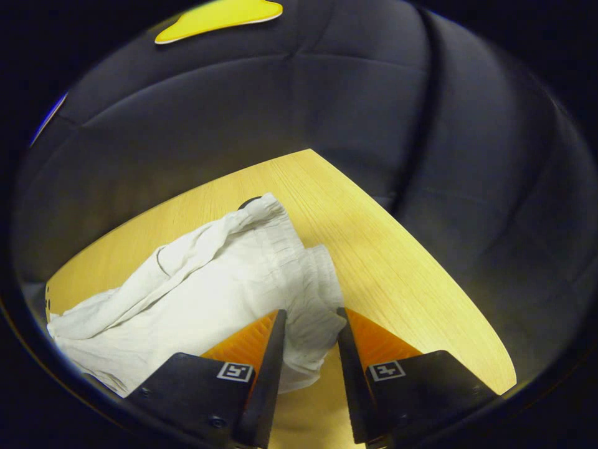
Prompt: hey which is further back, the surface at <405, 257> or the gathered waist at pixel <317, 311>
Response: The surface at <405, 257> is further.

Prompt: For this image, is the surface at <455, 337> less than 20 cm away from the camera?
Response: Yep.

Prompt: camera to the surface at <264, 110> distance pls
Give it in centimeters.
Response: I'd say 24.8 cm.

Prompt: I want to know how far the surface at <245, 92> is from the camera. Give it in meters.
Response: Depth: 0.210 m.

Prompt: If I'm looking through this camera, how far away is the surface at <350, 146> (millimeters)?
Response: 364 mm or so.

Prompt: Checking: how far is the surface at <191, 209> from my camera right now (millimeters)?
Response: Maybe 273 mm.

